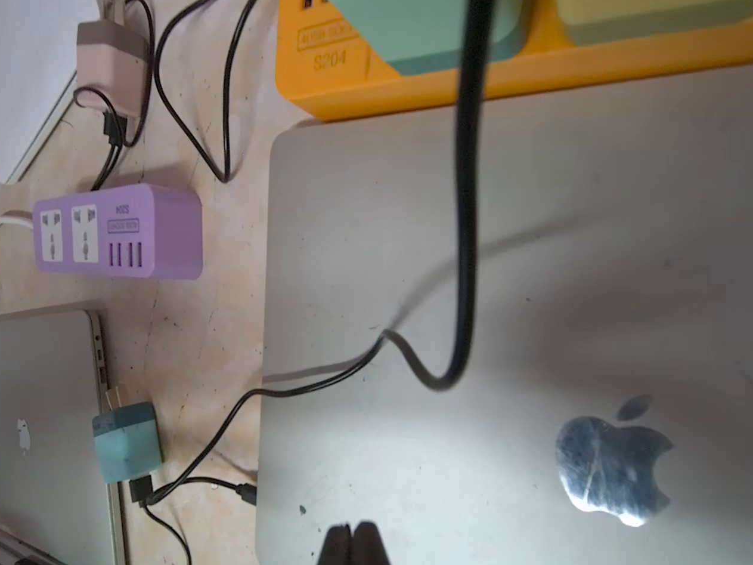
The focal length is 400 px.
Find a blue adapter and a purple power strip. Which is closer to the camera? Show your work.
Blue adapter: pixel (127, 441), depth: about 26.9 cm
Purple power strip: pixel (119, 238), depth: about 24.1 cm
Depths: 24.1 < 26.9
Closer: purple power strip
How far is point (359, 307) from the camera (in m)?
0.172
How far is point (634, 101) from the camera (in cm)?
11.6
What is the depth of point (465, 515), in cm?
15.2
